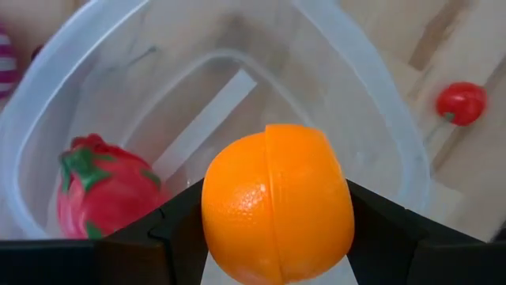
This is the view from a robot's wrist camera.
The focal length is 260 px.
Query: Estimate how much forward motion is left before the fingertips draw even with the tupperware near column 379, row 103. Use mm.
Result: Around 60 mm
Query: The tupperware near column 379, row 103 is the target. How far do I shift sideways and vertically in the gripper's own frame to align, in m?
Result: Right by 0.066 m and up by 0.026 m
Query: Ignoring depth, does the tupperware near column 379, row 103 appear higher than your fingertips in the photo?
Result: Yes
